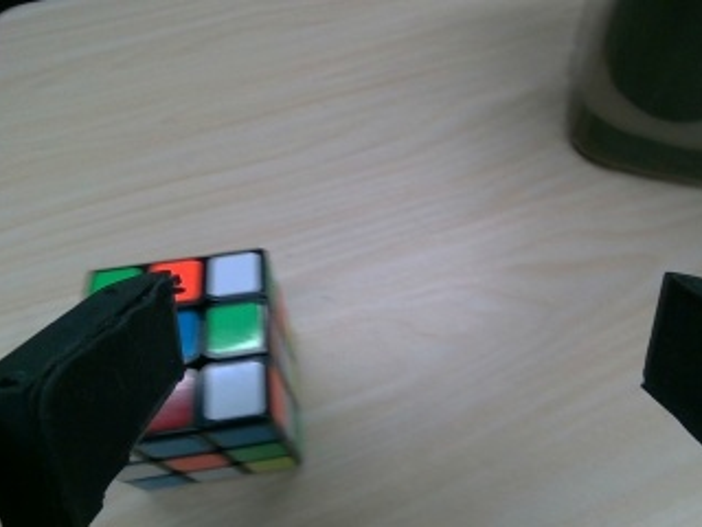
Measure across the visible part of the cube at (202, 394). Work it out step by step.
Real size ≈ 7.3 cm
Edges: (182, 259), (215, 478)
Size in pixels = √((215 - 182)² + (478 - 259)²) = 221 px
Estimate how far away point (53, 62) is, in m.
0.313
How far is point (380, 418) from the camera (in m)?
0.177
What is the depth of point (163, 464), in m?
0.141
